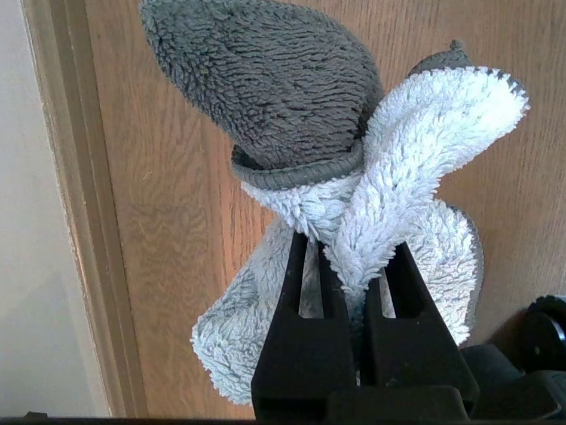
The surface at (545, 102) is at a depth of 0.421 m.
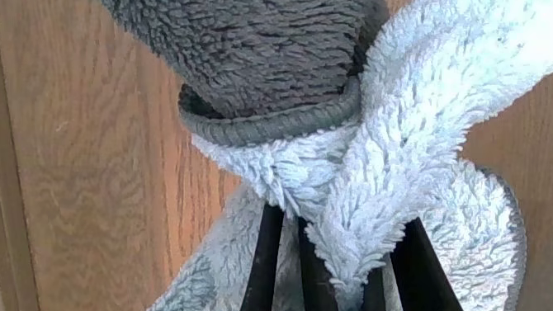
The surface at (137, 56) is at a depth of 0.470 m.
